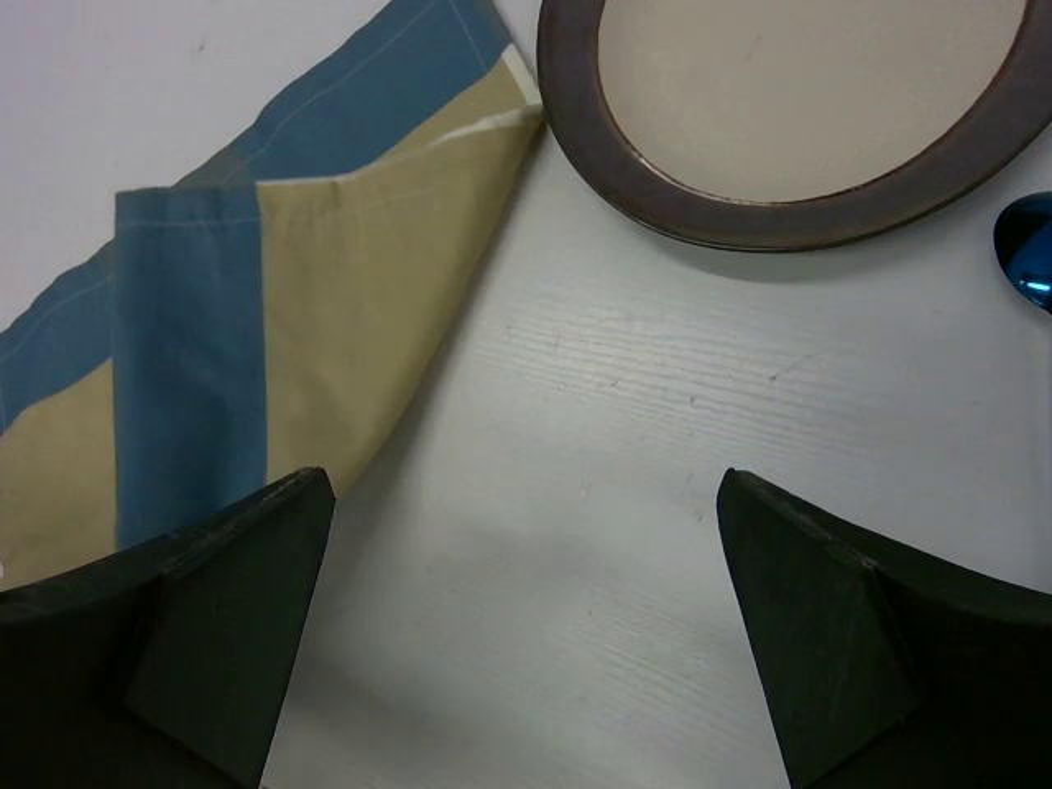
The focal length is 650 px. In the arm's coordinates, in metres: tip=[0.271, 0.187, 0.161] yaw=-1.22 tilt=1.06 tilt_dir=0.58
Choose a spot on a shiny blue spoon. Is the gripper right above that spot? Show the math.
Shiny blue spoon: at (1024, 222)
Spot straight below the gripper: (653, 488)
Error right in the image ~ 0.148 m
Error up in the image ~ 0.100 m
Image right, in the arm's axes = (cos(yaw), sin(yaw)) = (cos(-1.22), sin(-1.22)) = (0.344, -0.939)
Image up, in the arm's axes = (-sin(yaw), cos(yaw)) = (0.939, 0.344)
Move = error right * image right + error up * image up = 0.148 * (0.344, -0.939) + 0.100 * (0.939, 0.344) = (0.145, -0.105) m
Target = tip + move = (0.271, 0.187) + (0.145, -0.105) = (0.416, 0.082) m
Distance to move = sqrt(0.145**2 + (-0.105)**2) = 0.179 m
Lined up (within 0.02 m)? 0.179 >= 0.02, so no
